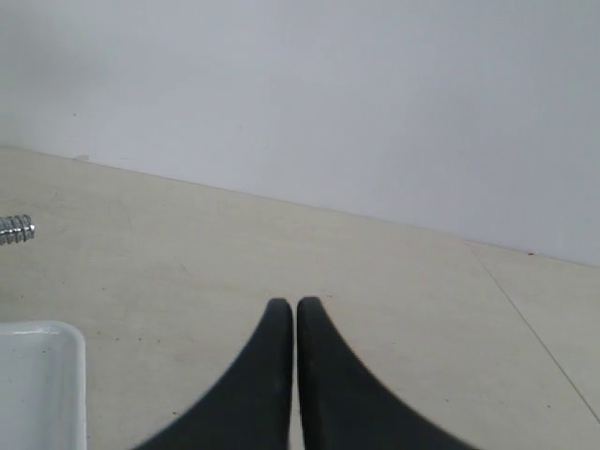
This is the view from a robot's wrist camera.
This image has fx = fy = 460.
**Determine the lateral and vertical displacement of the end effector required to align it with the tray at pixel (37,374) in the tool frame. Report lengths in m. Round it. Digits only. Positive means right and down.**
(-0.19, 0.16)

**Can you confirm the bar lies to the right of the end effector? Write 1 for yes and 0 for no.**
0

**What's the remaining forward stroke to the bar (m)? Round it. Digits only.**
0.27

**Along the gripper's pointing direction, how far is the fingertip plane from the tray (m)? Round it. Digits only.**
0.17

